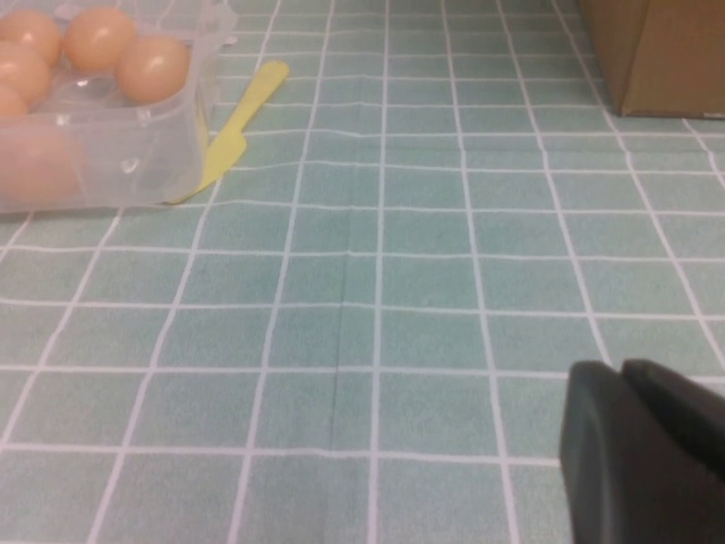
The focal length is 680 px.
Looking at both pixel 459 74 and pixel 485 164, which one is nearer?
pixel 485 164

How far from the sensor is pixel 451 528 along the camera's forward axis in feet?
0.74

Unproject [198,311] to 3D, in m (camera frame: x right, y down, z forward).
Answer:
(-0.070, 0.014, 0.311)

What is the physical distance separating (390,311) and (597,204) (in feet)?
0.44

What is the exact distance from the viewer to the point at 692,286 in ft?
1.02

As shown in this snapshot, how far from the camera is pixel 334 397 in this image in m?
0.27

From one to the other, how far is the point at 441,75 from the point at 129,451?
33.6cm

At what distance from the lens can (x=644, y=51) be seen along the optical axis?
39.7 cm

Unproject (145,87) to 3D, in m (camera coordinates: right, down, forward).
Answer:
(-0.121, -0.112, 0.402)

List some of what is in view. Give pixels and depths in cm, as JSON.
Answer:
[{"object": "cardboard box", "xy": [663, 51], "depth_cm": 39.5}]

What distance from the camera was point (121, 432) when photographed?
263 millimetres

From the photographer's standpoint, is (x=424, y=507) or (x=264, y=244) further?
(x=264, y=244)

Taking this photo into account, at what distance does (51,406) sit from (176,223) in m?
0.12

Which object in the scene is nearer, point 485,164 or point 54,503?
point 54,503

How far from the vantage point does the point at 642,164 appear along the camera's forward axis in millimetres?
386

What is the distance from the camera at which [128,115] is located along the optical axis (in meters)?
0.33

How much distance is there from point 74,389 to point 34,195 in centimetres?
12.3

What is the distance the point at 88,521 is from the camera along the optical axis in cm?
23.5
